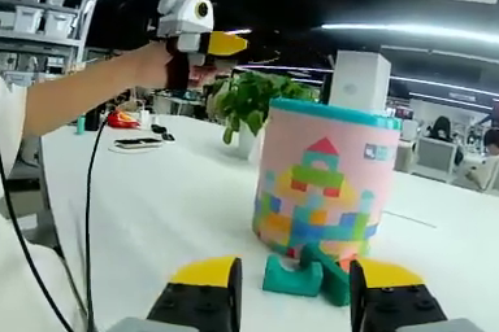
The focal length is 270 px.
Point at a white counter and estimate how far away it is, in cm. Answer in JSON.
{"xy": [485, 262], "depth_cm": 33.5}
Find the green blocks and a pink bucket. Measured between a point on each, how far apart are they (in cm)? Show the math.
Green blocks: at (306, 275), depth ≈ 26.5 cm
Pink bucket: at (324, 188), depth ≈ 32.3 cm
Gap in the image plane ≈ 9.0 cm
Depth gap = 32.3 - 26.5 = 5.8 cm
Straight-line distance = √(gap in the image plane² + depth gap²) = √(9.0² + 5.8²) = 10.7 cm
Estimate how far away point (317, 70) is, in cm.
564.0
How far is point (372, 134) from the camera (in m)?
0.32
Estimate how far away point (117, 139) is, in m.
0.83
